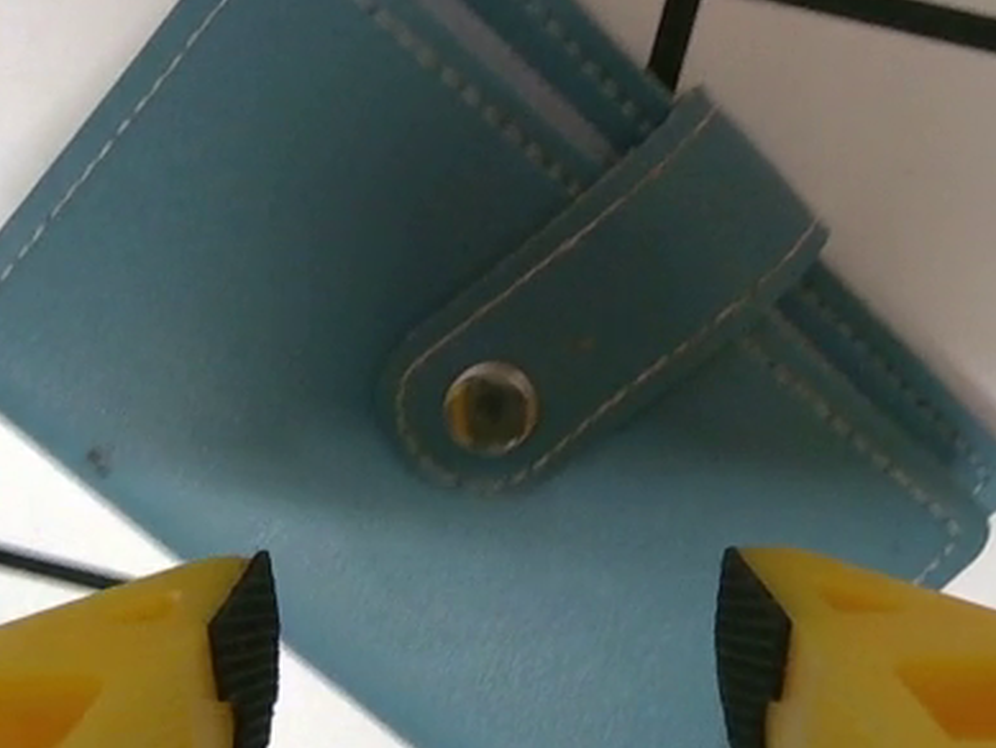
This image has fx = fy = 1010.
**Question:** Is the robot's tool lined up with the teal-blue folding wallet at pixel (390, 295), allowing 0.4 in of error? (yes/no)
**Answer:** No

